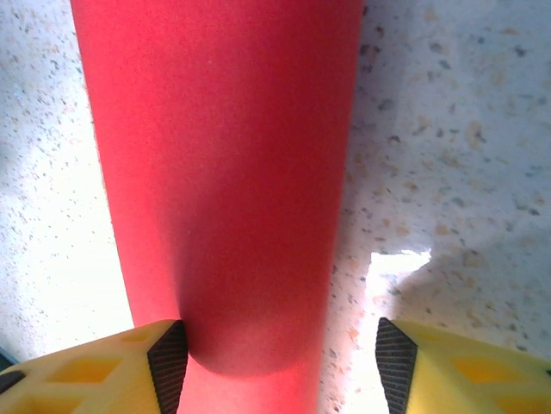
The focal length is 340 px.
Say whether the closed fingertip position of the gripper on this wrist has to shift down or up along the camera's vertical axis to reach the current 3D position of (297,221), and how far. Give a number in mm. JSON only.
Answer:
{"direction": "up", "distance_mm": 32}

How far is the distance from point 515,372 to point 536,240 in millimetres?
28

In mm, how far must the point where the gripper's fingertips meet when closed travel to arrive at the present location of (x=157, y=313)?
37

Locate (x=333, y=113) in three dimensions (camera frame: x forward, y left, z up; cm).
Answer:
(7.3, -1.2, 2.1)

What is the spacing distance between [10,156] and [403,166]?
0.229 m

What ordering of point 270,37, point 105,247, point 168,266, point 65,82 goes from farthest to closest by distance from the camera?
point 105,247
point 65,82
point 168,266
point 270,37

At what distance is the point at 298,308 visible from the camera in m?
0.090

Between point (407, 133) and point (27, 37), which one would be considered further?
point (27, 37)

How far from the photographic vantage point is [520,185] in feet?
0.230

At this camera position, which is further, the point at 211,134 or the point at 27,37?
the point at 27,37

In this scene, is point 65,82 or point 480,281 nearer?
point 480,281

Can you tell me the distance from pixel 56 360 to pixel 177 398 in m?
0.033

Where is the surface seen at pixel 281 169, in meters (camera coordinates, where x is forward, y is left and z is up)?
(0.072, -0.001, 0.009)

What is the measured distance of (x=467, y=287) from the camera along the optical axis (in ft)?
0.273

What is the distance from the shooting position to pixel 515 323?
3.14 inches

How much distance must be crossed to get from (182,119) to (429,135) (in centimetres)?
5.5

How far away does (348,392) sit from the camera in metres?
0.117

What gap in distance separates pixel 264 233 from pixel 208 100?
0.031 m

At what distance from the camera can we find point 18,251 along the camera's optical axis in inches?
10.04

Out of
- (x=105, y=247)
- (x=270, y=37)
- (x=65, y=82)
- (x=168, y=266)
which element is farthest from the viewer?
(x=105, y=247)

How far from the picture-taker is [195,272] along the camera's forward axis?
3.31 inches

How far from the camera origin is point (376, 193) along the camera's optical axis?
88 mm

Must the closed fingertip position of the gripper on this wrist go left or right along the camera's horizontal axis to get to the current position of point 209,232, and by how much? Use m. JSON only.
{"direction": "left", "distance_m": 0.017}

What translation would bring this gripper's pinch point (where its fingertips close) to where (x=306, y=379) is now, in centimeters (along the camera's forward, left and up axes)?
(1.3, -0.8, -1.9)

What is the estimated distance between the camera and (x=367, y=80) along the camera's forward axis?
0.079 metres

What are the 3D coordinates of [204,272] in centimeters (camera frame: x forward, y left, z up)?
(8.3, 1.8, -1.5)

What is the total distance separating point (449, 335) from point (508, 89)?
0.054m
